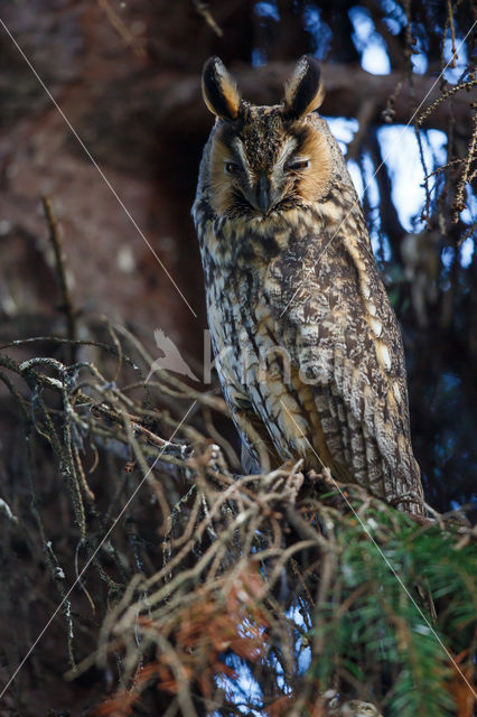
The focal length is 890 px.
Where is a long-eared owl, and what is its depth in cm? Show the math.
Location: (300, 295)
Endpoints: (220, 59), (351, 480)
Span in pixels = √((351 − 220)² + (480 − 59)²) = 441 px
Actual span ≈ 30.0 cm
Distance = focal length × actual span ÷ span in pixels = 890 × 30.0 ÷ 441 = 60.5 cm
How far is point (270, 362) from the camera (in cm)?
59.9
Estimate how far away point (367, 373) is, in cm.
60.4
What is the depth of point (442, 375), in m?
0.77
